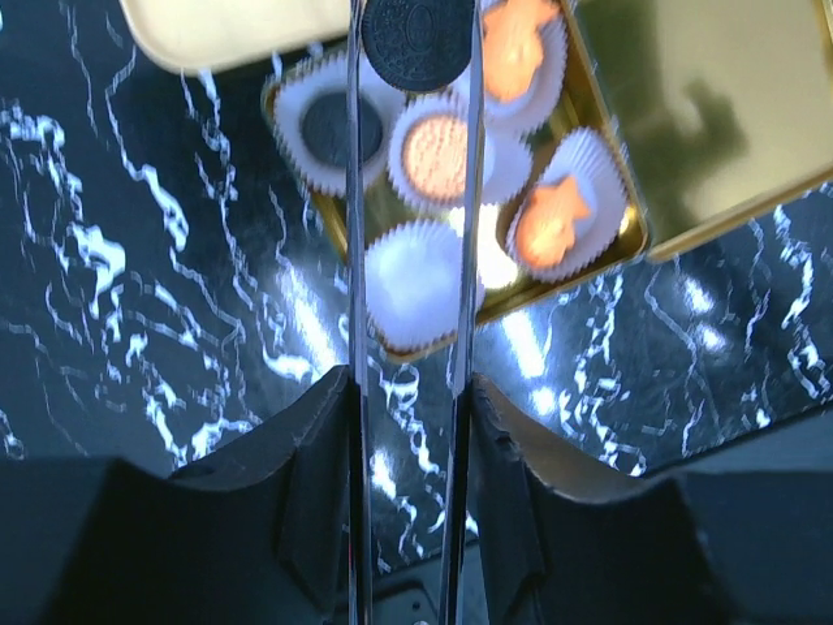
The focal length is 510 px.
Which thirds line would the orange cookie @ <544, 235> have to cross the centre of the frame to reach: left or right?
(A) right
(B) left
(B) left
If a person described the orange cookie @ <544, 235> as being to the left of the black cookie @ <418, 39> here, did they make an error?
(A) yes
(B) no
(A) yes
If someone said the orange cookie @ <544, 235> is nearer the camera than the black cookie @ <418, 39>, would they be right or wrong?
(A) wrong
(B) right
(A) wrong
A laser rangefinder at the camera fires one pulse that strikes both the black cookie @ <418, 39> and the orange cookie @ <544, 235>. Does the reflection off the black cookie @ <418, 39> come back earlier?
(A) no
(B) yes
(B) yes
